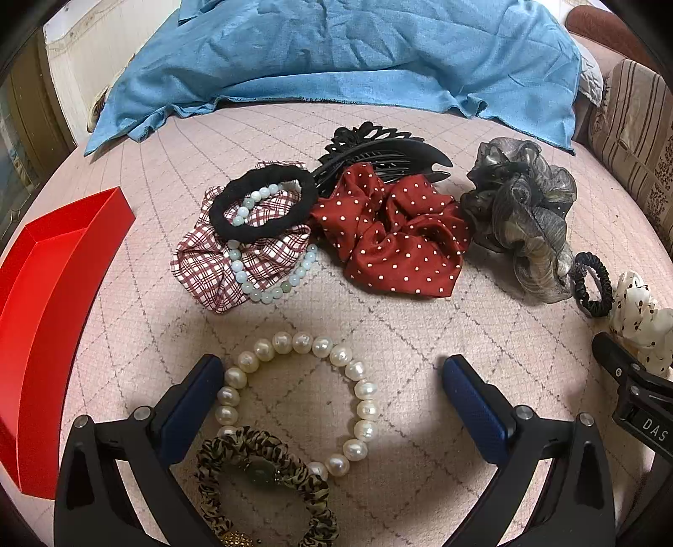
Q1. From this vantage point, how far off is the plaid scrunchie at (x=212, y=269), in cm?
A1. The camera is 11.3 cm from the plaid scrunchie at (x=212, y=269).

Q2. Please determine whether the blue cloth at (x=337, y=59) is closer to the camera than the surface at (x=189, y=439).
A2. no

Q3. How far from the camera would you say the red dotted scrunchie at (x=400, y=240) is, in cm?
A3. Roughly 11.9 cm from the viewpoint.

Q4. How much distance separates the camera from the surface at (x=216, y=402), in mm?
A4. Depth: 96 mm.

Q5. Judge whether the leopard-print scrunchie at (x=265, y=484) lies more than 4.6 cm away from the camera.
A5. yes

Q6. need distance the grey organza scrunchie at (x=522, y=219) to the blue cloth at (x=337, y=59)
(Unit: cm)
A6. Around 37.7 cm, point to point.

